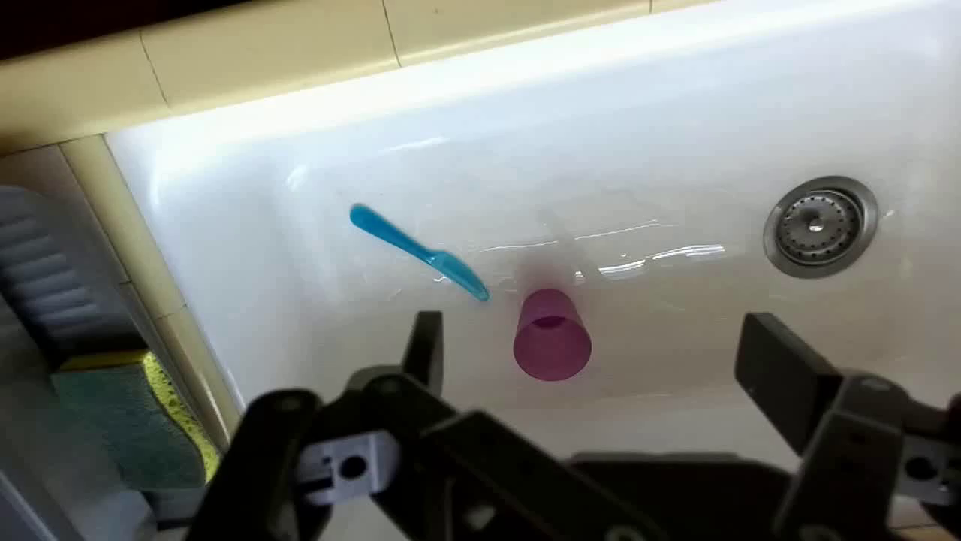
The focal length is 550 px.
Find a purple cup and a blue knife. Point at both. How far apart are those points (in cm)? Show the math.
Purple cup: at (552, 330), depth ≈ 55.0 cm
Blue knife: at (416, 252), depth ≈ 59.1 cm
Gap across the image ≈ 16.3 cm
Depth gap = 59.1 - 55.0 = 4.1 cm
Distance = √(gap across the image² + depth gap²) = √(16.3² + 4.1²) = 16.8 cm
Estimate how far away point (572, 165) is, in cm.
54.9
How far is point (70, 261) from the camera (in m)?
0.37
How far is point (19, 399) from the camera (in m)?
0.36
